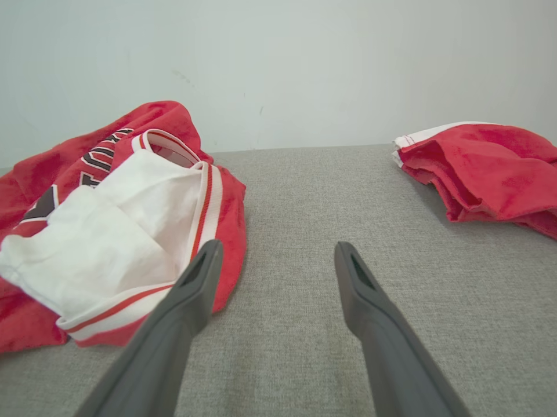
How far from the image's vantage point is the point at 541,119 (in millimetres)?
616

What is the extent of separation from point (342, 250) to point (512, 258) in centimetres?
17.8

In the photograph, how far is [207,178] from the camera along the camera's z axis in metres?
0.195

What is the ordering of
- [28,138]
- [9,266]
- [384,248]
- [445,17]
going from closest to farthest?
[9,266]
[384,248]
[445,17]
[28,138]

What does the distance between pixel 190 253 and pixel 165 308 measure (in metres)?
0.117

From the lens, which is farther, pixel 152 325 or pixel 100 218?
pixel 100 218

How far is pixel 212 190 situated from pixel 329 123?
0.508 meters

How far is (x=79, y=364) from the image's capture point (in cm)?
15.8

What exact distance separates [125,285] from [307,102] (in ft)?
1.830

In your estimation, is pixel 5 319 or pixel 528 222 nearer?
pixel 5 319

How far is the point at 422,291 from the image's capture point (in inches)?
7.18

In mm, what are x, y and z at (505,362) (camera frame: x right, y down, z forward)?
(121, 82, 147)

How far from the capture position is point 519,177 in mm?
212

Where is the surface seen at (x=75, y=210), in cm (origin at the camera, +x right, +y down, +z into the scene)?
(-12.2, 0.1, 17.0)

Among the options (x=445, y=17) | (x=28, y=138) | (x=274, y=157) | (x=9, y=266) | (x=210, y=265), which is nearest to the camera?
(x=210, y=265)

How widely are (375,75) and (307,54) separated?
14.7 centimetres

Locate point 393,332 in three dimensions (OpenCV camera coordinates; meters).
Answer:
(0.028, 0.031, 0.070)

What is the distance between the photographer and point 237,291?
18.9 centimetres

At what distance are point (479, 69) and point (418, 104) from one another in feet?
0.432

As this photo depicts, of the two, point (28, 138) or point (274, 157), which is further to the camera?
point (28, 138)

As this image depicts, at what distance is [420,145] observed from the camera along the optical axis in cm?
25.5

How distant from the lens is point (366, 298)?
0.263 feet

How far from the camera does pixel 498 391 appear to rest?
5.37 inches
